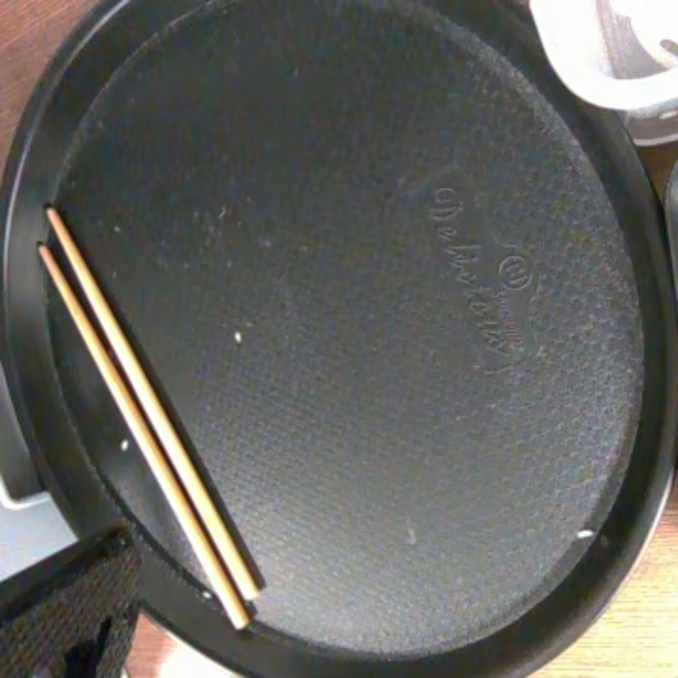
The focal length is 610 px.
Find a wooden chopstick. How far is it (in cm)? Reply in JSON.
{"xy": [125, 356], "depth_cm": 33.6}
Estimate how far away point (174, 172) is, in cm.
30.7
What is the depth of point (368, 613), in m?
0.312
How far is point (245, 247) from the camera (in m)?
0.299
